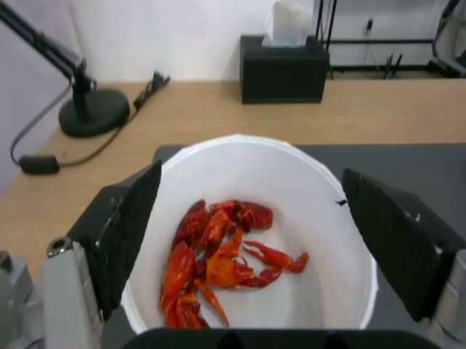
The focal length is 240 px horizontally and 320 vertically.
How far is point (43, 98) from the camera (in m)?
0.68
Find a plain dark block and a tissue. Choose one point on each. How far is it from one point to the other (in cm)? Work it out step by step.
Plain dark block: at (275, 74), depth ≈ 55.2 cm
Tissue: at (289, 21), depth ≈ 51.4 cm
Difference in the image plane ≈ 8.0 cm
Depth difference = 55.2 - 51.4 = 3.8 cm
Total distance = √(difference in the image plane² + depth difference²) = √(8.0² + 3.8²) = 8.9 cm
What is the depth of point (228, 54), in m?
0.66
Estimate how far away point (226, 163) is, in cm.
31.3
